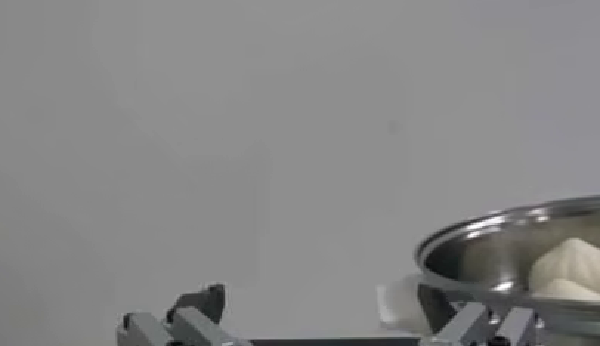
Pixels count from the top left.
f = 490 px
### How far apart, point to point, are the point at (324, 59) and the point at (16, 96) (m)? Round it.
0.40

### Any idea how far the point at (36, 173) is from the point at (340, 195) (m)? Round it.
0.40

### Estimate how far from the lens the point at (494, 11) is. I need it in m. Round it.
0.64

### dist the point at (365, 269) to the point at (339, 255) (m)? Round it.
0.04

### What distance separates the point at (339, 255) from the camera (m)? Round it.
0.66

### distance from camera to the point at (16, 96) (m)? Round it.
0.62

